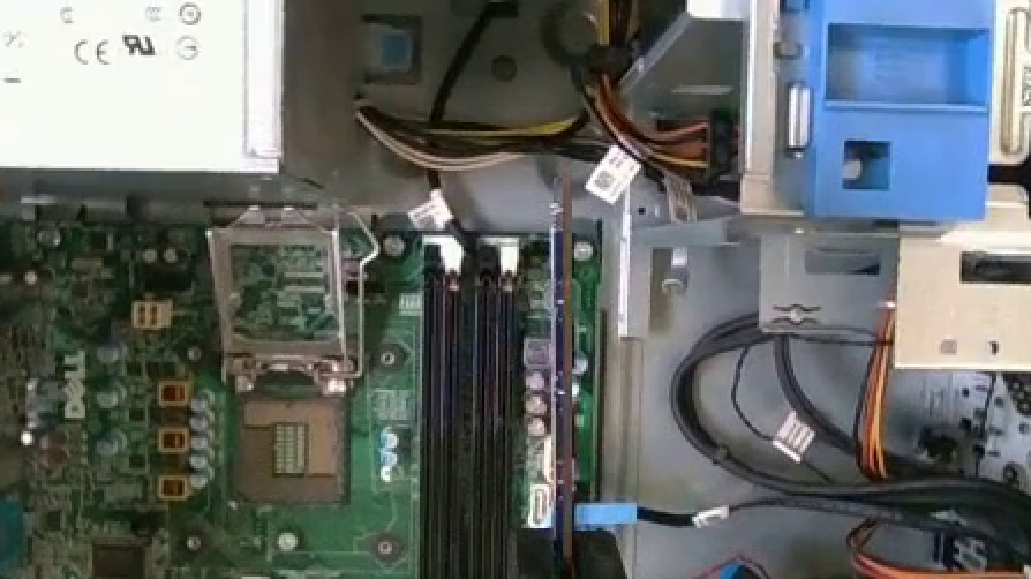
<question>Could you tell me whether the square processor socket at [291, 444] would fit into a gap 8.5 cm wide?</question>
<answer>Yes.</answer>
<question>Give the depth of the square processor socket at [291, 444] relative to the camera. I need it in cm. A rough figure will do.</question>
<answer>36 cm.</answer>
